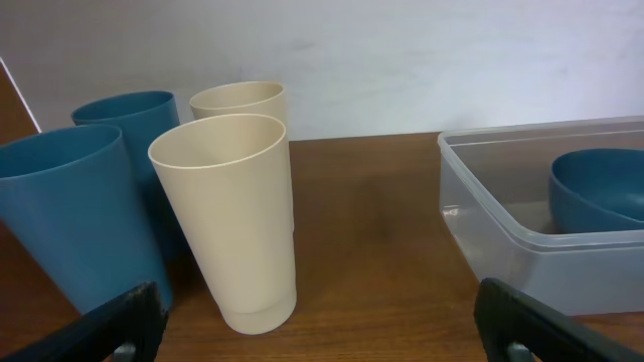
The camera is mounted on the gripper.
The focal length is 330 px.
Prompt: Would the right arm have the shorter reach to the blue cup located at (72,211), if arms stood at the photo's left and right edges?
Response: no

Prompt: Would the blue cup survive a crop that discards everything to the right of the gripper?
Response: yes

